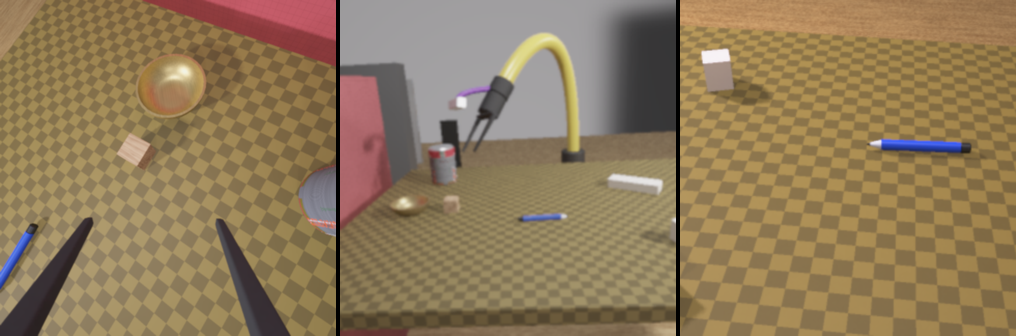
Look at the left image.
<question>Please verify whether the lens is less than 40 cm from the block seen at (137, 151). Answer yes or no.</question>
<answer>Yes.</answer>
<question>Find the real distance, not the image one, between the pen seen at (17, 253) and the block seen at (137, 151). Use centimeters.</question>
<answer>20.6</answer>
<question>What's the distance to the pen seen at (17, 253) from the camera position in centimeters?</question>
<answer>23.0</answer>
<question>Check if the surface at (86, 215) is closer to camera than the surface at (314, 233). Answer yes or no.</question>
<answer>No.</answer>
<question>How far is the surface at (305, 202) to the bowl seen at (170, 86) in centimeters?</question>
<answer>21.3</answer>
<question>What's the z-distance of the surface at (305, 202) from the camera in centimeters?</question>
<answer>18.2</answer>
